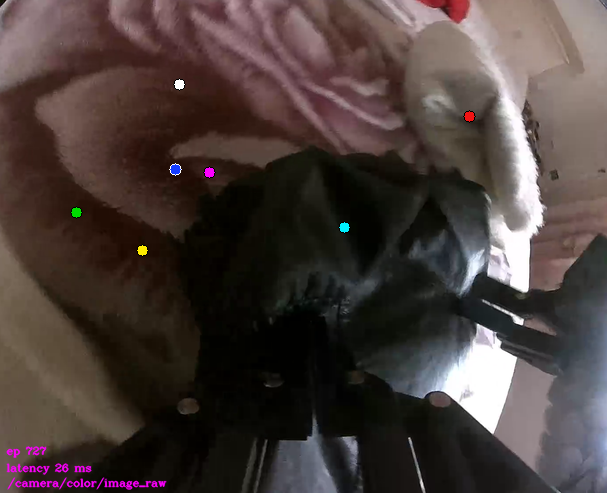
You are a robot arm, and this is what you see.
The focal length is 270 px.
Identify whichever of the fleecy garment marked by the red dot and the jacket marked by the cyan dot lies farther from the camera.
fleecy garment
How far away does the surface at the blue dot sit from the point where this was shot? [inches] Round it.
6
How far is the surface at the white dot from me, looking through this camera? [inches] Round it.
6
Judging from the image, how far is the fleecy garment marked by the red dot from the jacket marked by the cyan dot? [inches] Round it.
7
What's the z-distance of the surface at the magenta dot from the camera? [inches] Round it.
6
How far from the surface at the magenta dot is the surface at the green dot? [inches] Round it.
3
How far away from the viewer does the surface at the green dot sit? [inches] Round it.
5
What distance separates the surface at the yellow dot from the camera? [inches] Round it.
5
